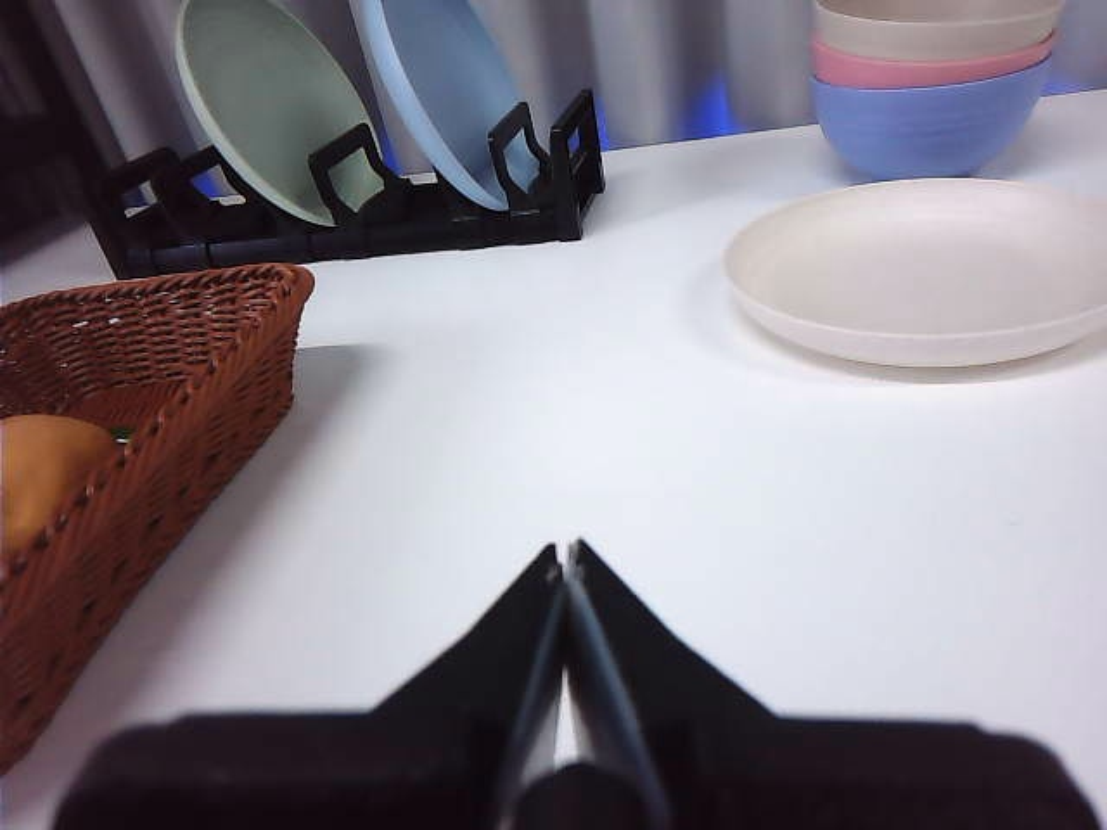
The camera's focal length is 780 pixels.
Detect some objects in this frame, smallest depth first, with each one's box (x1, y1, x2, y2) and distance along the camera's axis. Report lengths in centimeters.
orange fruit: [0, 415, 118, 552], 27.4 cm
white plate: [726, 180, 1107, 367], 42.5 cm
brown wicker basket: [0, 265, 313, 773], 43.4 cm
blue bowl: [811, 59, 1050, 180], 48.2 cm
pink bowl: [811, 33, 1055, 88], 49.8 cm
white plate: [351, 0, 538, 211], 57.9 cm
white plate: [176, 0, 382, 227], 60.5 cm
black dish rack: [90, 90, 605, 278], 65.7 cm
gray curtain: [38, 0, 1107, 171], 72.0 cm

